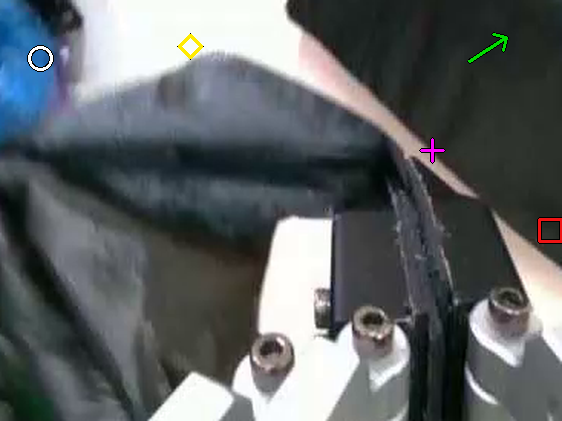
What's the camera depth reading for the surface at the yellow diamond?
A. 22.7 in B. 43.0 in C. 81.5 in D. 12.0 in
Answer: A
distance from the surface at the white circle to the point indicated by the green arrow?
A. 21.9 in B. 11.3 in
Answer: A
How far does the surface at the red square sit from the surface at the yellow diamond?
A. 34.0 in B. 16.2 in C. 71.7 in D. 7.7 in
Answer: B
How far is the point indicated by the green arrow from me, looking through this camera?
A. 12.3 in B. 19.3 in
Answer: A
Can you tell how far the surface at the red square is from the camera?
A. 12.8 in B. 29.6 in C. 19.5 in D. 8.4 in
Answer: A
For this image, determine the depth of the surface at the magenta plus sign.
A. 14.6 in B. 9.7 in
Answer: A
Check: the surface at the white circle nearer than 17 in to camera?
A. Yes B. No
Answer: B
